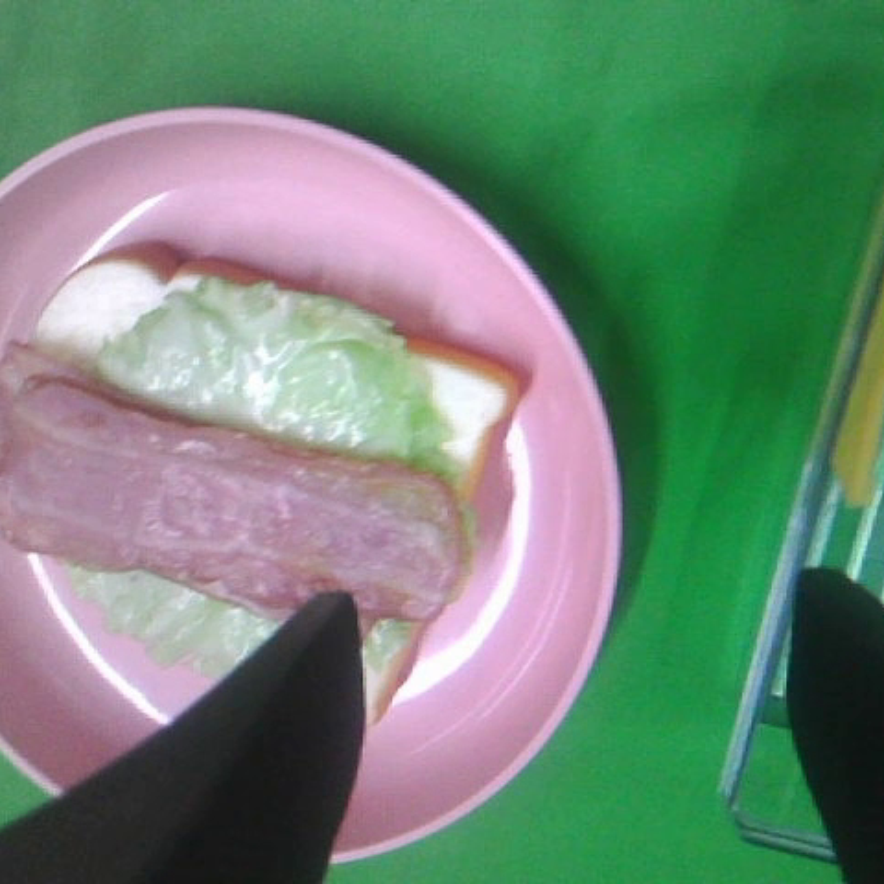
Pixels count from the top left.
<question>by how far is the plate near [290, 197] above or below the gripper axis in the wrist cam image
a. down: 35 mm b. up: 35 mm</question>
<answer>b.</answer>
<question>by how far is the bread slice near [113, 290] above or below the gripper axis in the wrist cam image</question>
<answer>up: 13 mm</answer>
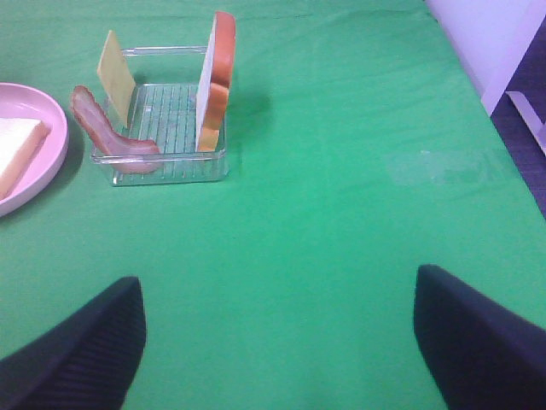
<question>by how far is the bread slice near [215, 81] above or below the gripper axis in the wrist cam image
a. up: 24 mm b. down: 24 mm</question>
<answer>a.</answer>
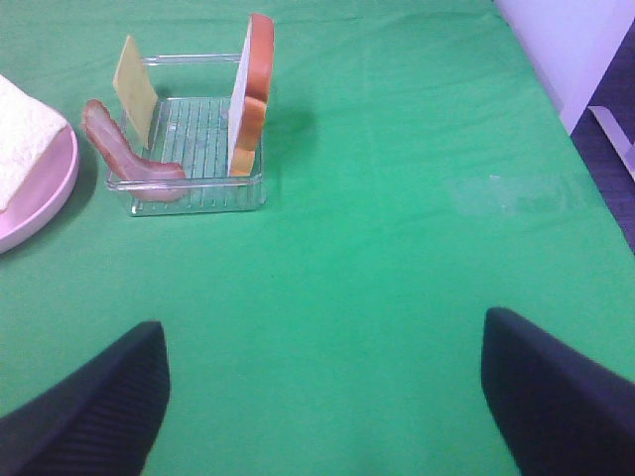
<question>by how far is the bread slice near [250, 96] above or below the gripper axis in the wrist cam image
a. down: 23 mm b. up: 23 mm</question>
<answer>b.</answer>
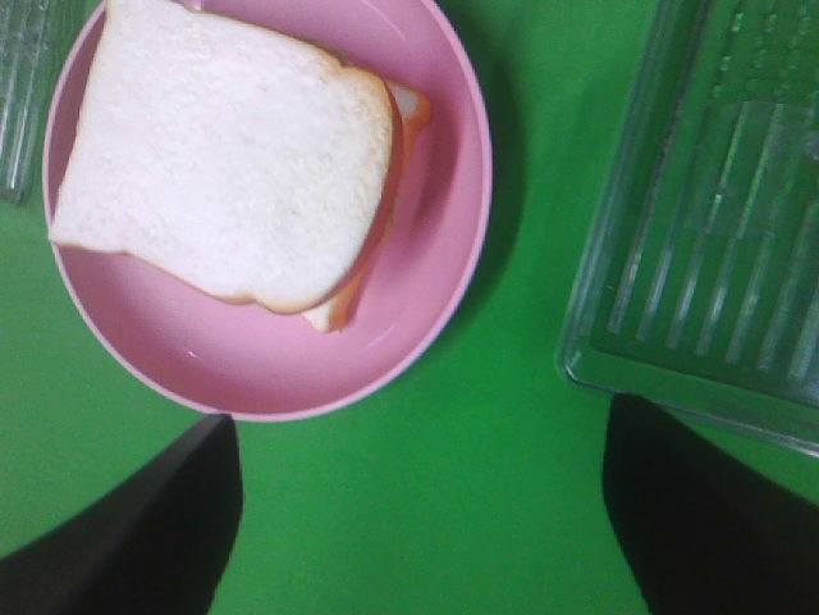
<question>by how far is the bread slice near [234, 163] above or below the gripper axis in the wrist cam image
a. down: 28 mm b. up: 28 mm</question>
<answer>b.</answer>
